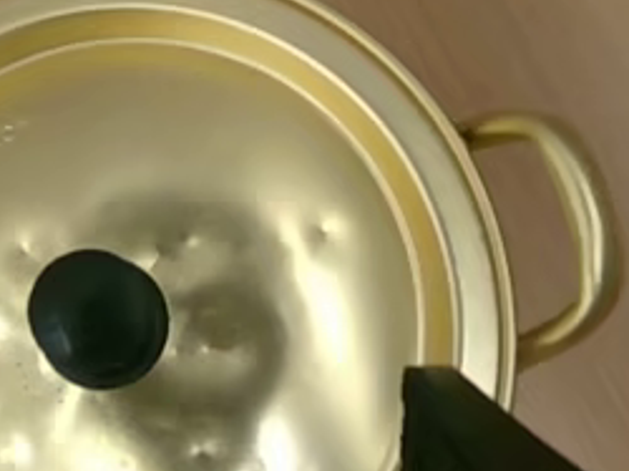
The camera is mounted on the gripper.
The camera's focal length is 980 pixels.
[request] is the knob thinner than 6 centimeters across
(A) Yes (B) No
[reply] (A)
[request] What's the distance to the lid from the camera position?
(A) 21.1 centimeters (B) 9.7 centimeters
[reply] (A)
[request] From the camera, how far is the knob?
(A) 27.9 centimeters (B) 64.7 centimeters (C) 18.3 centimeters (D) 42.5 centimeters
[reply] (C)
